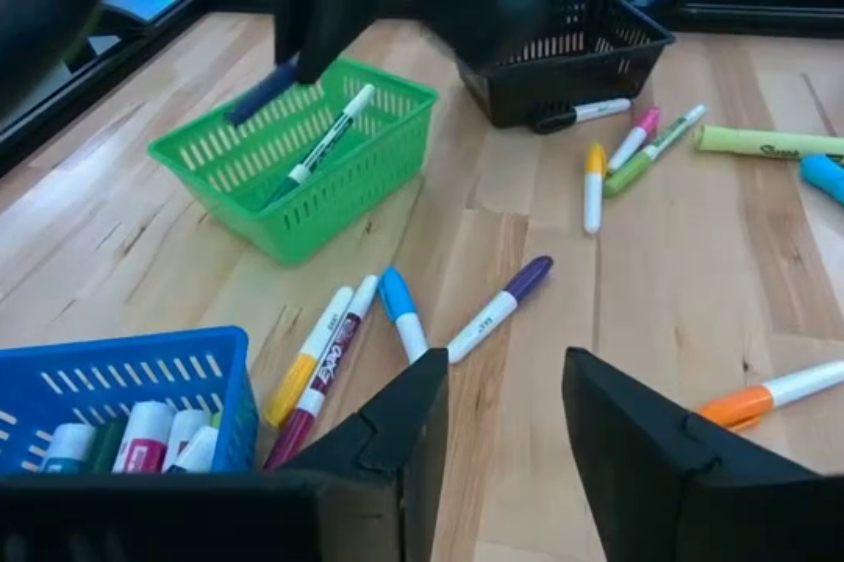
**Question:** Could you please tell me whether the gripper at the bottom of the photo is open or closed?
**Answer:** The gripper is open, with a clear gap between its two black jaws.

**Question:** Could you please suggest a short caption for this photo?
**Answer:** Sorting markers into baskets

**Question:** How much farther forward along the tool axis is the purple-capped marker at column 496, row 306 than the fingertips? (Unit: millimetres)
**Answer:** Roughly 157 millimetres.

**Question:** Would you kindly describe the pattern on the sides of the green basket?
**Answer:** Its sides have rows of narrow slots cut through the plastic.

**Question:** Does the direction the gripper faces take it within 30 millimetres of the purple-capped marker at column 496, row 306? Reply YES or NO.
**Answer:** NO.

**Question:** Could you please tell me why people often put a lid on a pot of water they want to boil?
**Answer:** A lid traps heat and steam, so the water comes to a boil faster.

